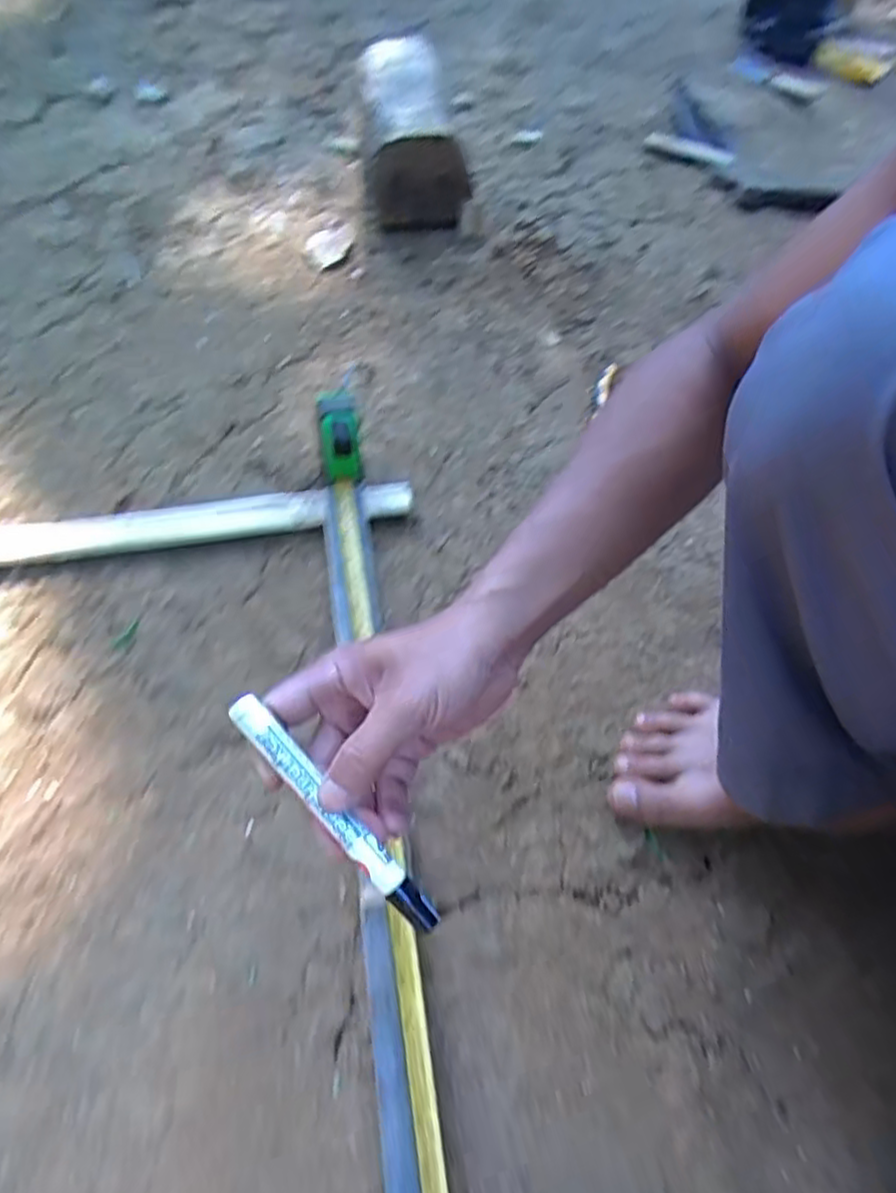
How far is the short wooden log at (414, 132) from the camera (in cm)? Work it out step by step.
Edges: (395, 36), (425, 228)
Real size: about 25.1 cm
Apparent size = sqrt((425 - 395)^2 + (228 - 36)^2) = 194 px
Focal length: about 700 px
Depth = focal length * real size / apparent size = 700 * 25.1 / 194 = 90.6 cm
